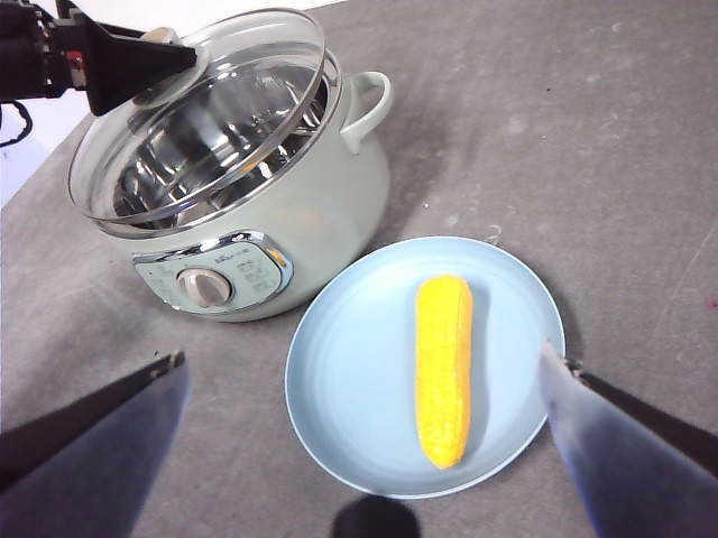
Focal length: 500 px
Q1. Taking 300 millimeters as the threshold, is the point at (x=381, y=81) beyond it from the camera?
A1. yes

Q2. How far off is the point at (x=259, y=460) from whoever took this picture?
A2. 372 millimeters

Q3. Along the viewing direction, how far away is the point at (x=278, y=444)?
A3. 375 millimeters

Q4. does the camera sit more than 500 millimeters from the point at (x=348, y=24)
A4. yes

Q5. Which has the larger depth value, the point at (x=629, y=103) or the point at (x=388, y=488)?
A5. the point at (x=629, y=103)

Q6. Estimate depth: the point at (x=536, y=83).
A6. 526 millimeters

